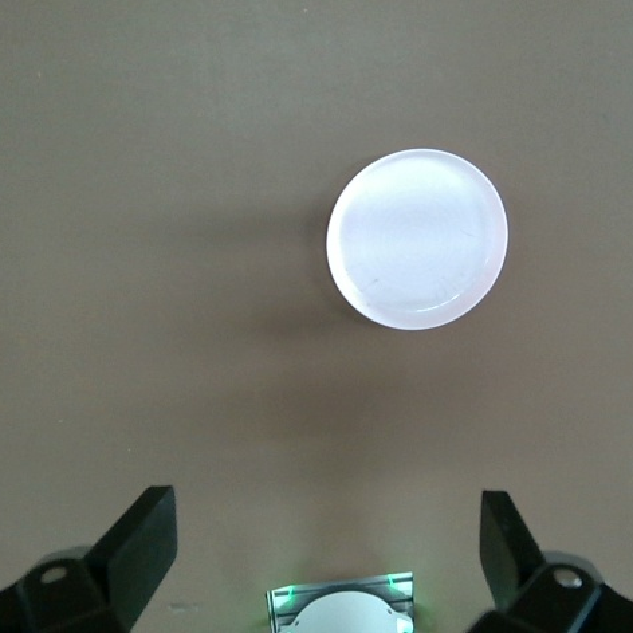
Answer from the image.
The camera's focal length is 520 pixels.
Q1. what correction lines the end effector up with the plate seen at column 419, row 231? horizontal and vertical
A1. Right 6.9 centimetres and up 10.0 centimetres.

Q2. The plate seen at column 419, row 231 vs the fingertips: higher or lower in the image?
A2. Higher.

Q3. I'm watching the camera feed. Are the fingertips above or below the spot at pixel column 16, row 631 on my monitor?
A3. Above.

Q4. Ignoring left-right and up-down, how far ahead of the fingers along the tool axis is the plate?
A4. 38.6 centimetres.

